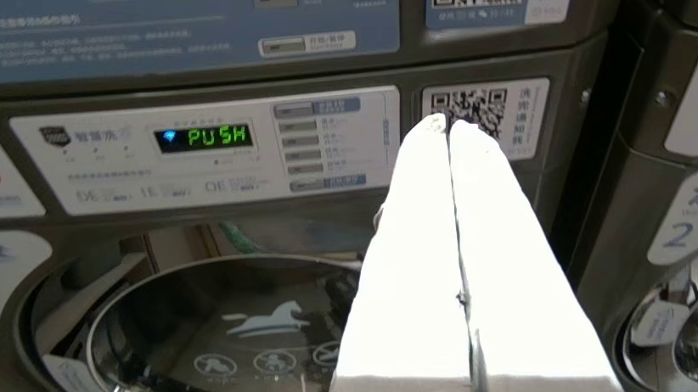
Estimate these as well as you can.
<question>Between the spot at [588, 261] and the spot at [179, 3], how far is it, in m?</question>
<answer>0.543m</answer>
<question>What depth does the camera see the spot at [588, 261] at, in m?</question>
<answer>0.664m</answer>
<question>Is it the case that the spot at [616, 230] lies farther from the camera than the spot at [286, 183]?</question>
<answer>yes</answer>
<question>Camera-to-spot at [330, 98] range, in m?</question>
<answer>0.421m</answer>
